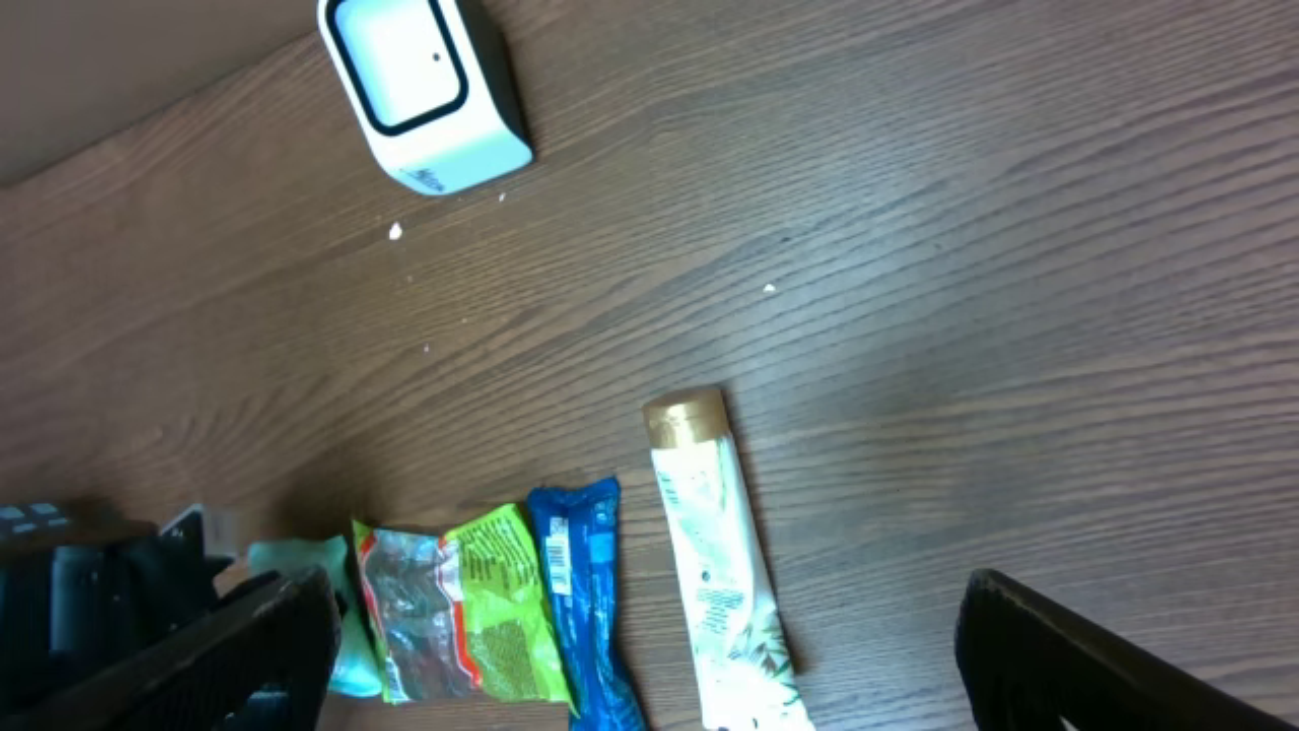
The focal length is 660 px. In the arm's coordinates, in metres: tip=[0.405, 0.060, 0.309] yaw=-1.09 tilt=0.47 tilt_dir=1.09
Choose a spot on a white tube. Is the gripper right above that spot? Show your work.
White tube: at (751, 699)
Spot straight below the gripper: (792, 397)
Offset right in the picture ≈ -0.016 m
Offset up in the picture ≈ -0.174 m
Picture right, in the arm's axes = (cos(yaw), sin(yaw)) = (cos(-1.09), sin(-1.09)) = (0.462, -0.887)
Picture up, in the arm's axes = (-sin(yaw), cos(yaw)) = (0.887, 0.462)
Move = offset right · picture right + offset up · picture up = -0.016 · (0.462, -0.887) + (-0.174) · (0.887, 0.462) = (-0.162, -0.066) m
Goal = tip + move = (0.405, 0.060) + (-0.162, -0.066) = (0.243, -0.006) m
Distance to move = √((-0.162)² + (-0.066)²) = 0.175 m
Lined up (within 0.02 m)? 0.175 ≥ 0.02, so no
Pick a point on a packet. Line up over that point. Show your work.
Packet: at (453, 585)
Spot straight below the gripper: (792, 397)
Offset right in the picture ≈ -0.231 m
Offset up in the picture ≈ -0.141 m
Picture right, in the arm's axes = (cos(yaw), sin(yaw)) = (cos(-1.09), sin(-1.09)) = (0.462, -0.887)
Picture up, in the arm's axes = (-sin(yaw), cos(yaw)) = (0.887, 0.462)
Move = offset right · picture right + offset up · picture up = -0.231 · (0.462, -0.887) + (-0.141) · (0.887, 0.462) = (-0.232, 0.140) m
Goal = tip + move = (0.405, 0.060) + (-0.232, 0.140) = (0.173, 0.200) m
Distance to move = √((-0.232)² + 0.140²) = 0.271 m
Lined up to begin with (within 0.02 m)? 0.271 ≥ 0.02, so no
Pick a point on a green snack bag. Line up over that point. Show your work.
Green snack bag: at (508, 618)
Spot straight below the gripper: (792, 397)
Offset right in the picture ≈ -0.182 m
Offset up in the picture ≈ -0.155 m
Picture right, in the arm's axes = (cos(yaw), sin(yaw)) = (cos(-1.09), sin(-1.09)) = (0.462, -0.887)
Picture up, in the arm's axes = (-sin(yaw), cos(yaw)) = (0.887, 0.462)
Move = offset right · picture right + offset up · picture up = -0.182 · (0.462, -0.887) + (-0.155) · (0.887, 0.462) = (-0.222, 0.090) m
Goal = tip + move = (0.405, 0.060) + (-0.222, 0.090) = (0.183, 0.150) m
Distance to move = √((-0.222)² + 0.090²) = 0.240 m
Lined up to begin with (within 0.02 m)? 0.240 ≥ 0.02, so no
